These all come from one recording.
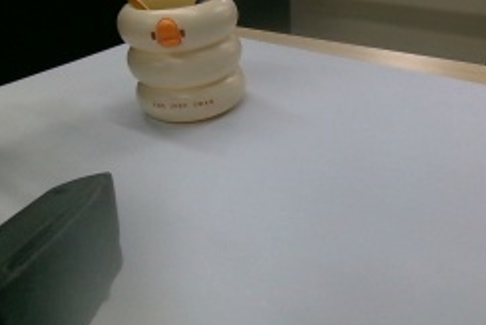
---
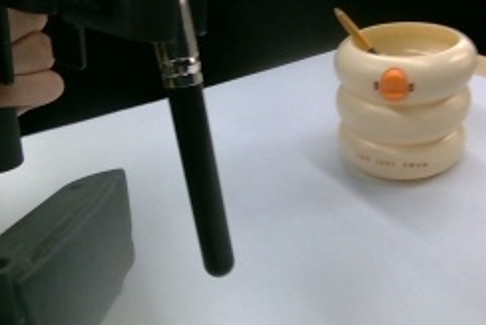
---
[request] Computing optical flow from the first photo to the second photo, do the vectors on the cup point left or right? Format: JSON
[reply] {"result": "right"}
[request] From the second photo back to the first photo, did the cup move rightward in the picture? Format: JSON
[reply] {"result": "no"}
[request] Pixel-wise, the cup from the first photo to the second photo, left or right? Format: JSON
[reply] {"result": "right"}
